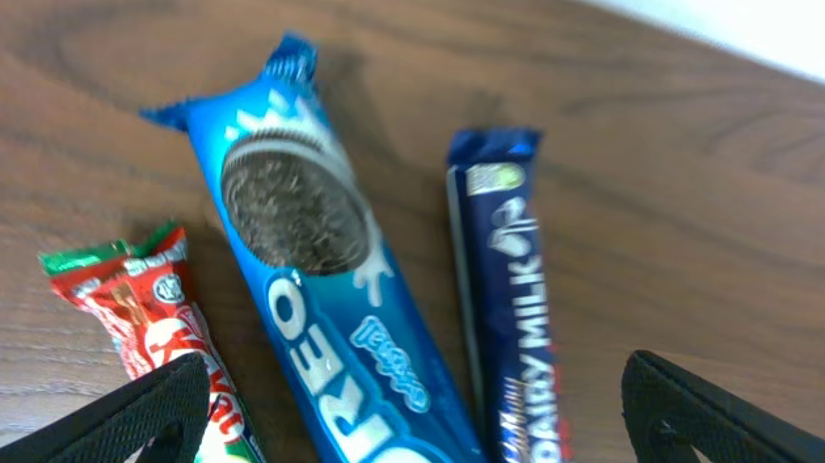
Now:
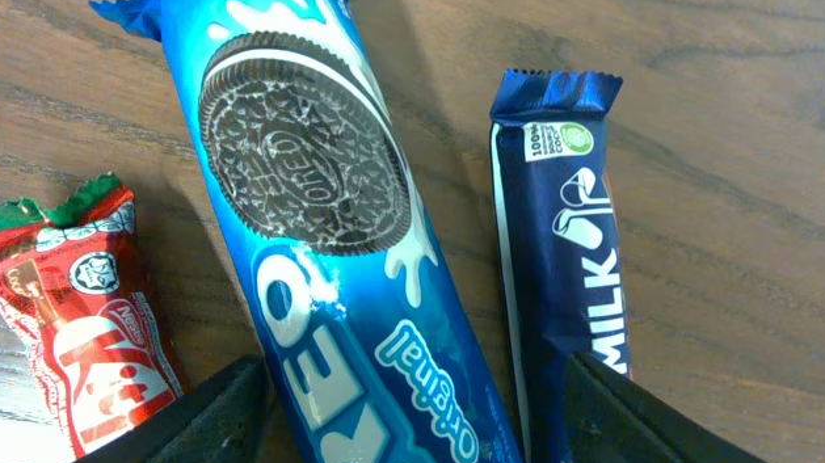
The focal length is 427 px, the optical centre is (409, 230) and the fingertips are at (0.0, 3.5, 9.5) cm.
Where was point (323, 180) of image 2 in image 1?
[309, 227]
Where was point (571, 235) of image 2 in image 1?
[501, 247]
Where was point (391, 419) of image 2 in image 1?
[365, 383]
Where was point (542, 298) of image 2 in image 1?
[482, 294]
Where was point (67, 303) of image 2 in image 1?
[152, 310]
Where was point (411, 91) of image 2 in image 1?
[380, 142]
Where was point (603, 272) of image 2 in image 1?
[527, 272]
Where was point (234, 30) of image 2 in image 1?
[243, 130]
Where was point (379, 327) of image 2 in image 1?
[352, 321]
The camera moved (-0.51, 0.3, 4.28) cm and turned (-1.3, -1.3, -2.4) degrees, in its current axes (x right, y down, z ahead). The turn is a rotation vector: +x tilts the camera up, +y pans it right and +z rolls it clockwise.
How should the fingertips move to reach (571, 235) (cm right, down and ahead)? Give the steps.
Match in image 1: (501, 247)
Lens distortion: small
Without the rotation = (501, 247) rotated by (1.3, 1.3, 2.4) degrees = (511, 241)
Parallax in x = 511 - 571 = -60 px
Pixels from centre = 511 - 409 = 102 px
Depth = (focal length * move right - pixels from centre * move ahead) / parallax = (427 * (-0.51) - 102 * 4.28) / (-60) = (-217.77 - 436.56) / (-60) = -654.33 / (-60) = 10.9 cm
Right of the camera = (x - centre x) * depth / focal length = (571 - 409) * 10.9 / 427 = 4.1 cm
Down from the camera = (y - centre y) * depth / focal length = (235 - 230) * 10.9 / 427 = 0.1 cm
Offset = (right, down, depth) - fingertips = (4.1, 0.1, 10.9) - (0.0, 3.5, 9.5) = (4.1, -3.4, 1.4) cm
Between the fingers? no
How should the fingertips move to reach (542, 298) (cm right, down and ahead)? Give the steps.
Match in image 1: (482, 294)
Lens distortion: small
Without the rotation = (482, 294) rotated by (1.3, 1.3, 2.4) degrees = (489, 288)
Parallax in x = 489 - 542 = -53 px
Pixels from centre = 489 - 409 = 80 px
Depth = (focal length * move right - pixels from centre * move ahead) / parallax = (427 * (-0.51) - 80 * 4.28) / (-53) = (-217.77 - 342.4) / (-53) = -560.17 / (-53) = 10.6 cm
Right of the camera = (x - centre x) * depth / focal length = (542 - 409) * 10.6 / 427 = 3.3 cm
Down from the camera = (y - centre y) * depth / focal length = (298 - 230) * 10.6 / 427 = 1.7 cm
Offset = (right, down, depth) - fingertips = (3.3, 1.7, 10.6) - (0.0, 3.5, 9.5) = (3.3, -1.8, 1.1) cm
Between the fingers? no
